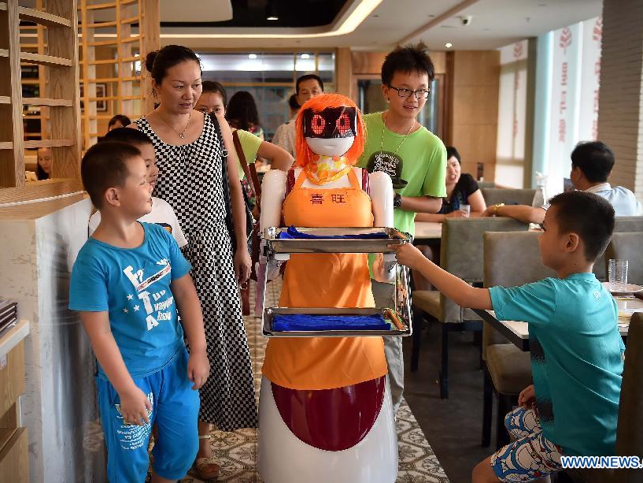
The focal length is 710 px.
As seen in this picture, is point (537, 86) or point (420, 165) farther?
point (537, 86)

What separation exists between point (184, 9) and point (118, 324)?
9.03 m

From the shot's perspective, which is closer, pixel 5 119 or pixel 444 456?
pixel 5 119

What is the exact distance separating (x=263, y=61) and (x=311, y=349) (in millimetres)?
13938

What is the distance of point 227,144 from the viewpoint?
2455mm

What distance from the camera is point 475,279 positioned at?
3.72 meters

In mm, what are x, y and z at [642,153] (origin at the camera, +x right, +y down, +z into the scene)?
(3057, -839, 6743)

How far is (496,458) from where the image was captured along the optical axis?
2017mm

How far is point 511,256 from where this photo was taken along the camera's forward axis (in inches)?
116

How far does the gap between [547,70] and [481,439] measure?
31.0 ft

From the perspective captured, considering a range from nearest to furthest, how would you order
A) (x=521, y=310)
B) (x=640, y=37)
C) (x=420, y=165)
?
(x=521, y=310) < (x=420, y=165) < (x=640, y=37)

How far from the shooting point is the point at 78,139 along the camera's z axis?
265cm

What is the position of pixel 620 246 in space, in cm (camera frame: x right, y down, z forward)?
(129, 2, 307)

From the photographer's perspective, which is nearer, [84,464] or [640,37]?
[84,464]

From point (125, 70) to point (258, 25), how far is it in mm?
7678

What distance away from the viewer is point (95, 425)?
2267 mm

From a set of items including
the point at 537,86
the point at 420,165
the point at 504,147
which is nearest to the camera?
the point at 420,165

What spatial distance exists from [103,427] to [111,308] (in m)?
0.34

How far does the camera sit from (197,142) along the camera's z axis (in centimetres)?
232

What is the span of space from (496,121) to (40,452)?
45.2ft

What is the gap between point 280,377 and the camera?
213 centimetres

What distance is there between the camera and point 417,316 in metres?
4.06

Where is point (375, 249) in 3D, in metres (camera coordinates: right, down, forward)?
(0.13, 0.02, 1.69)
